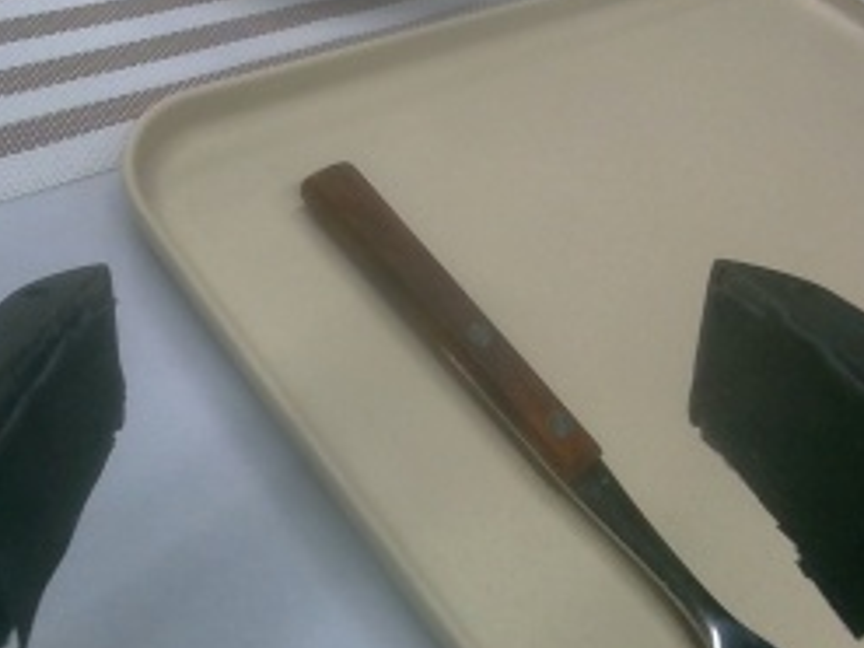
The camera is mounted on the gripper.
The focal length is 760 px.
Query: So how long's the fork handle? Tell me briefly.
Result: It's about 9.9 cm long.
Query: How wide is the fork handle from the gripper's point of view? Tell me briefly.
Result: About 1.4 cm across.
